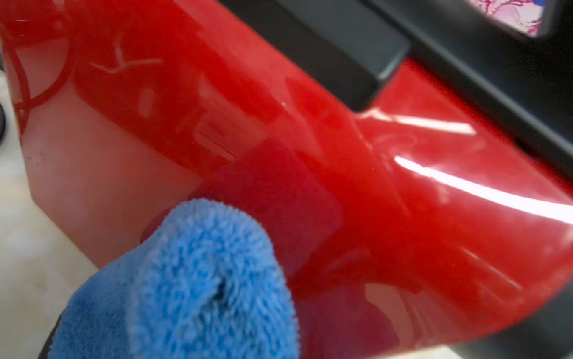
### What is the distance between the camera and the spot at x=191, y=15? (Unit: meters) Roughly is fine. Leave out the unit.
0.06

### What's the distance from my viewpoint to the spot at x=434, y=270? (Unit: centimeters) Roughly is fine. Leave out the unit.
7

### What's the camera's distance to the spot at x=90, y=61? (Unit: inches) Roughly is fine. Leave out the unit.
3

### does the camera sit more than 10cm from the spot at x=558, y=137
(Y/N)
N

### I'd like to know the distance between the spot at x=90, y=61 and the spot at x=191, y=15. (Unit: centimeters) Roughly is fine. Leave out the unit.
4

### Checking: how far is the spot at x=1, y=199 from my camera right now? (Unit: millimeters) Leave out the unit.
169

